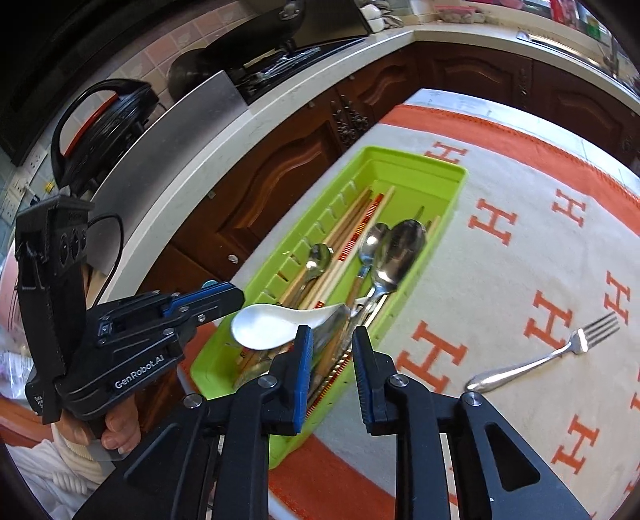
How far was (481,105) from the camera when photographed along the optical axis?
30.5 cm

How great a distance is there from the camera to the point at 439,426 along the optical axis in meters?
0.07

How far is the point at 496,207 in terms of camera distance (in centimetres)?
21.1

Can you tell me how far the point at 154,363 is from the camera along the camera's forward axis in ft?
0.32

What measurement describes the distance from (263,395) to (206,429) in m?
0.02

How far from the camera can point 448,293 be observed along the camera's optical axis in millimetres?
193

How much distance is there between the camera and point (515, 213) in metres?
0.20

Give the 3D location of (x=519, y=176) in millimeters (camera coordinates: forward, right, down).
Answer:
(216, 227, -119)

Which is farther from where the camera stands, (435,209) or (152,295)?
(435,209)

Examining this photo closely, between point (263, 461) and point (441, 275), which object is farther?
point (441, 275)

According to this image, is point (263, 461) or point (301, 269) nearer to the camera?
point (263, 461)

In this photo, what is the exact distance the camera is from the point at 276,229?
0.978 feet

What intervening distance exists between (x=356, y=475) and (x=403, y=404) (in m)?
0.14

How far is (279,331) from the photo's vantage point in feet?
0.67

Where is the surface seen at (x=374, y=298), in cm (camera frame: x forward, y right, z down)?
(19.9, 3.5, 2.0)

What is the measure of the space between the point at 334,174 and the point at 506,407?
0.32 meters

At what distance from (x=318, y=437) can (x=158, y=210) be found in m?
0.33

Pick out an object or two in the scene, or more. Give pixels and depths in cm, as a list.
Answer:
- white ceramic spoon (276, 320): 21.0 cm
